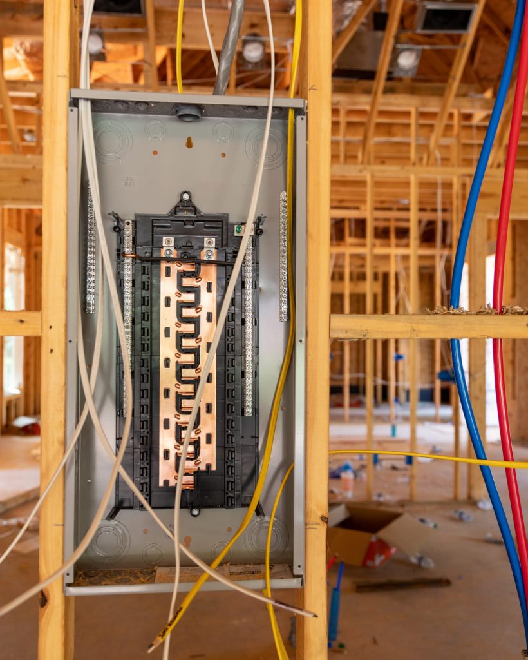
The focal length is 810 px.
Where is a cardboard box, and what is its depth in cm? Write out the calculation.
Position in the image: (373, 534)
Endpoints: (327, 532), (429, 536)
Size in the image = √((429 - 327)² + (536 - 532)²) = 102 px
Real size ≈ 56.2 cm
Distance = focal length × real size / size in the image = 810 × 56.2 / 102 = 446.3 cm
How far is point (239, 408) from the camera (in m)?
2.416
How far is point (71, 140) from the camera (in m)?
2.257
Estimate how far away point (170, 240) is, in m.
2.400
